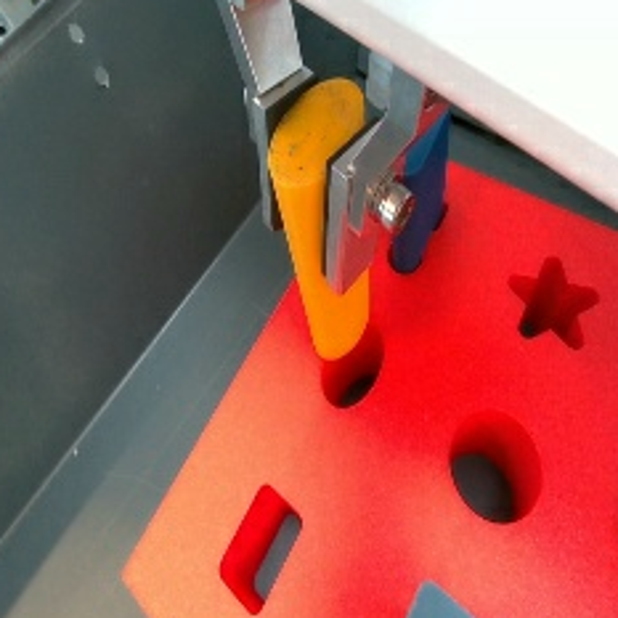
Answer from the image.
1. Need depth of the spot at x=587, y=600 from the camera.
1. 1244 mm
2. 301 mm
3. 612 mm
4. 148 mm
4
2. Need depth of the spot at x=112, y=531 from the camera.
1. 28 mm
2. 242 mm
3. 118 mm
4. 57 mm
2
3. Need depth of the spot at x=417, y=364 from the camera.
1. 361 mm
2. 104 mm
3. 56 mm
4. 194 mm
4
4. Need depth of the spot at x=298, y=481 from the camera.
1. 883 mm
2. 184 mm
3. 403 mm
2
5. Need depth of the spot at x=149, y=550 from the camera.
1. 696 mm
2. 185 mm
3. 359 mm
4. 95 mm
2
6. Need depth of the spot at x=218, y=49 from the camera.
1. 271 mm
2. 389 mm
1
